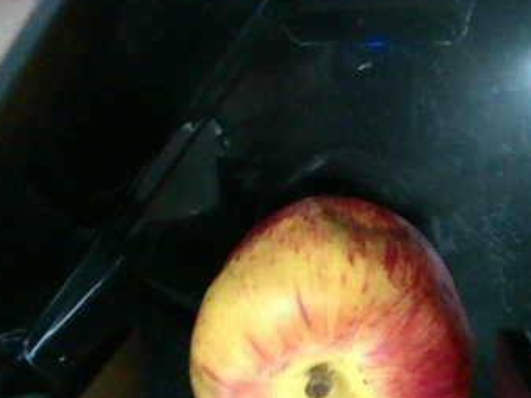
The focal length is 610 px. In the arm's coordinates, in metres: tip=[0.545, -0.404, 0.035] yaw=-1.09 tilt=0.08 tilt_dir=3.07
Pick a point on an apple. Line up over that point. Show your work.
Apple: pixel (329, 348)
Where the gripper would land: (319, 364)
Offset right in the picture ~ 0.006 m
Offset up in the picture ~ 0.020 m
Picture right, in the arm's axes = (cos(yaw), sin(yaw)) = (cos(-1.09), sin(-1.09)) = (0.462, -0.887)
Picture up, in the arm's axes = (-sin(yaw), cos(yaw)) = (0.887, 0.462)
Move = offset right * picture right + offset up * picture up = 0.006 * (0.462, -0.887) + 0.020 * (0.887, 0.462) = (0.021, 0.004) m
Goal = tip + move = (0.545, -0.404) + (0.021, 0.004) = (0.566, -0.400) m
Length of the move = sqrt(0.021**2 + 0.004**2) = 0.021 m
Lined up already (within 0.02 m)? 0.021 >= 0.02, so no
